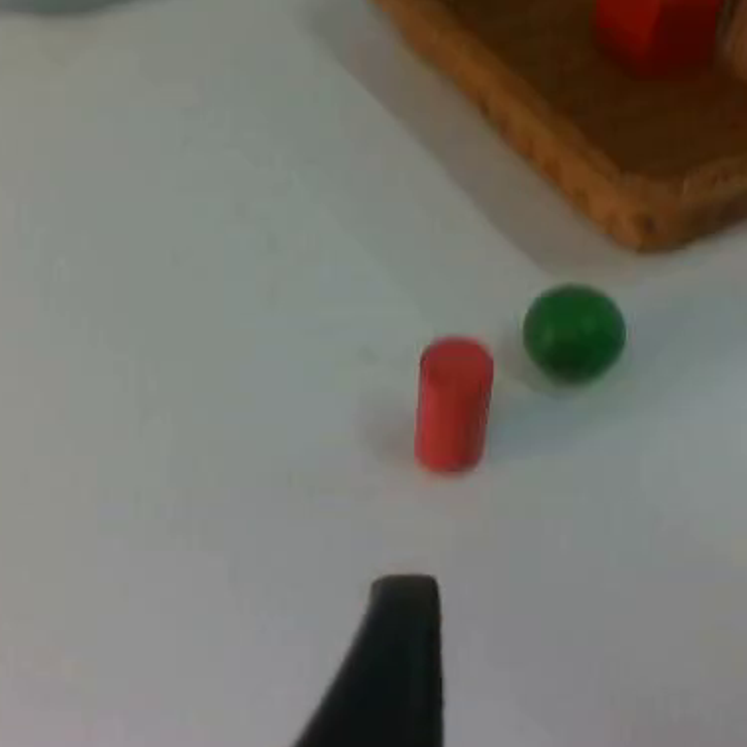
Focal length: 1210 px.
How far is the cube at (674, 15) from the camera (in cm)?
67.8
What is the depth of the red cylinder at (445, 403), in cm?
46.7
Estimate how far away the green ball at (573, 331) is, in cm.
52.0
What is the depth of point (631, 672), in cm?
44.0
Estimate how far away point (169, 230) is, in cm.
61.1
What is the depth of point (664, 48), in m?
0.676
